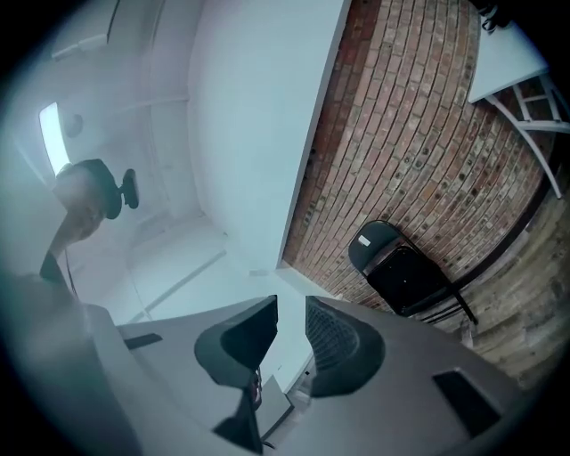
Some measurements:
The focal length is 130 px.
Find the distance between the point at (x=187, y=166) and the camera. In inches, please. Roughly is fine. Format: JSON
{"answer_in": 57}

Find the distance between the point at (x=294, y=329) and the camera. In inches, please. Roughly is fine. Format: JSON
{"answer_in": 43}

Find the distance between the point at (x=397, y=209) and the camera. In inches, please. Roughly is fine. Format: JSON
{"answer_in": 24}

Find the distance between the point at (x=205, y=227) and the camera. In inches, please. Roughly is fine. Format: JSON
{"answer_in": 71}

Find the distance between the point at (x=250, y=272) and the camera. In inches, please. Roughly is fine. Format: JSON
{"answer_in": 57}

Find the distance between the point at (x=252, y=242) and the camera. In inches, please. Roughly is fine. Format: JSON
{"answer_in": 58}

